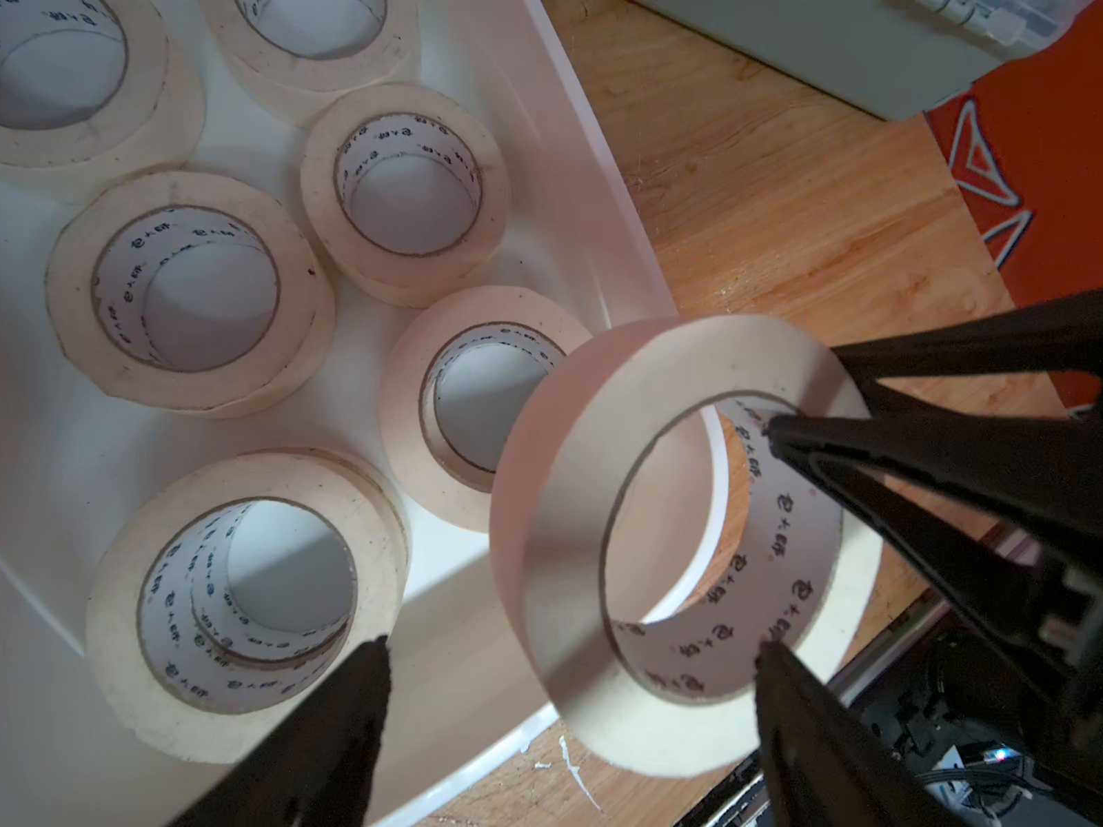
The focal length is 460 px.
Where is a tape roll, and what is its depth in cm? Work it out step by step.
Position in the image: (395, 130)
Opposite edges: (316, 231), (499, 152)
Apparent size = sqrt((499 - 316)^2 + (231 - 152)^2) = 199 px
True size: about 11.2 cm
Depth = focal length * true size / apparent size = 460 * 11.2 / 199 = 25.9 cm
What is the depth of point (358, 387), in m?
0.277
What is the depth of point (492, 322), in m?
0.242
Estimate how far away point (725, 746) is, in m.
0.132
